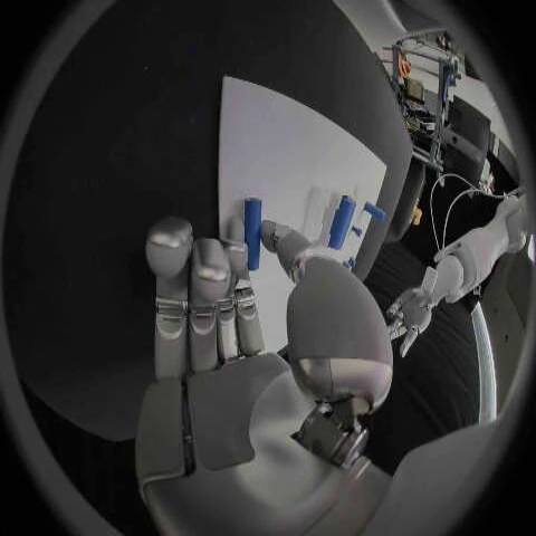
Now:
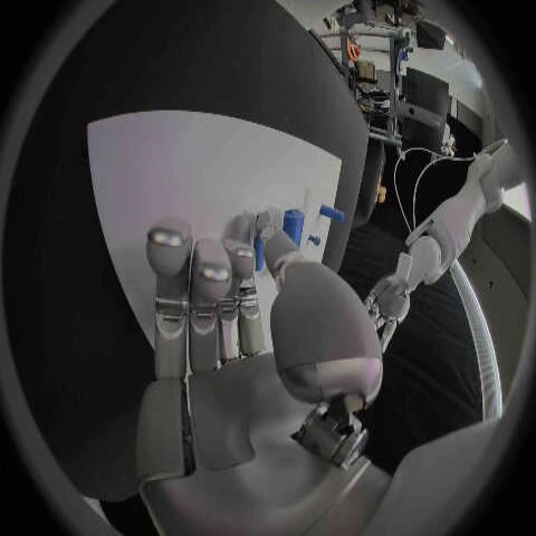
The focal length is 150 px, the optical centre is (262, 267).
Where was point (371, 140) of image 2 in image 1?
[413, 158]
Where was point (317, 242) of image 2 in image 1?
[358, 234]
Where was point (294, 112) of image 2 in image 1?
[357, 114]
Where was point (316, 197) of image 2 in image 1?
[362, 192]
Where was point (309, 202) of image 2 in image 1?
[358, 193]
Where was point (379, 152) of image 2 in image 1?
[420, 173]
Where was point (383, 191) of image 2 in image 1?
[419, 214]
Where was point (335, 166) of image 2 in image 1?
[380, 170]
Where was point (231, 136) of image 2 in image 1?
[318, 119]
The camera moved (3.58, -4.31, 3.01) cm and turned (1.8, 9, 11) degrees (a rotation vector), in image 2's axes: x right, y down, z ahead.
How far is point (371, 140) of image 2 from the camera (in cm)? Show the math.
In image 1: (413, 158)
Lens distortion: too large to triangulate
Estimated depth: about 81.9 cm
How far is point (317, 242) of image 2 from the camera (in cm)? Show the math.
In image 1: (358, 234)
Lens distortion: too large to triangulate
Estimated depth: about 23.1 cm
